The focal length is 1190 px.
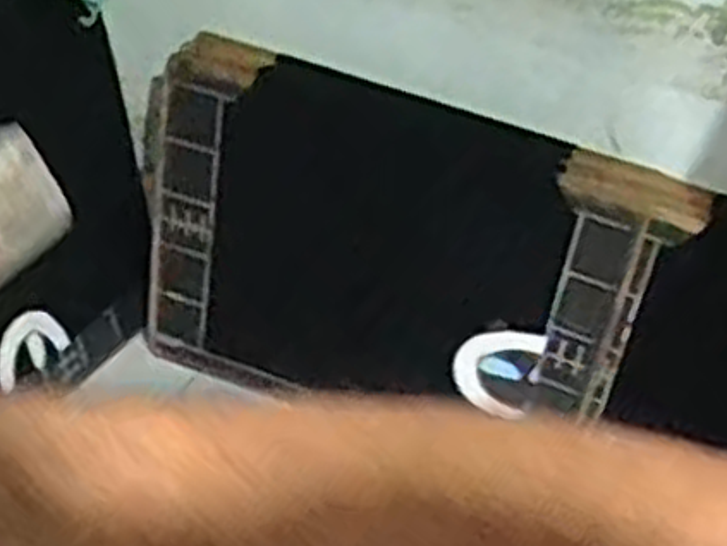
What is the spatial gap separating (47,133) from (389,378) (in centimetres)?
72.3

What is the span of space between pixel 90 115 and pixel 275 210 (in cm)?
36.3

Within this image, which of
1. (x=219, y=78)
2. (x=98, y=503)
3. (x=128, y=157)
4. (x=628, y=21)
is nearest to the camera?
(x=98, y=503)

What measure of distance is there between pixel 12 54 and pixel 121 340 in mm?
568

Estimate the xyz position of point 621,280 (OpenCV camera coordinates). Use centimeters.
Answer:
(38.0, 1.3, 177.2)

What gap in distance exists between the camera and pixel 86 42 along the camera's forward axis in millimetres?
1980

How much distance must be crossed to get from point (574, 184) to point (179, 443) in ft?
5.01

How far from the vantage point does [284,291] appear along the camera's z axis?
2.06 m

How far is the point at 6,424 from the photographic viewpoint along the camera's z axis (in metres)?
0.29

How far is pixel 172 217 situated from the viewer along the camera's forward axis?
2.07m

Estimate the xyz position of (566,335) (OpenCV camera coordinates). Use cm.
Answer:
(31.6, 9.9, 186.7)

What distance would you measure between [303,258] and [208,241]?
0.19 metres

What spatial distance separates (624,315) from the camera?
1808 mm

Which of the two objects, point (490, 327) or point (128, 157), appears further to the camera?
point (128, 157)

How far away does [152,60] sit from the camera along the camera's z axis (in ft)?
6.78

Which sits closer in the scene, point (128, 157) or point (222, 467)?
point (222, 467)

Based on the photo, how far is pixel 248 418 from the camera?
0.990ft

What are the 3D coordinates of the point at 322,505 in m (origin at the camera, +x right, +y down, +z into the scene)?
(-0.010, 0.057, 0.289)

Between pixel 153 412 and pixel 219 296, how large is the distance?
6.026 feet

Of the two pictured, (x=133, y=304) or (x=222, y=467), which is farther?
(x=133, y=304)

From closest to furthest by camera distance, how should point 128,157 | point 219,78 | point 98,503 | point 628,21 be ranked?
1. point 98,503
2. point 628,21
3. point 219,78
4. point 128,157

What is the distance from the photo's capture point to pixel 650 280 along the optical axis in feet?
5.73

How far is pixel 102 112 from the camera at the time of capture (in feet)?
6.73
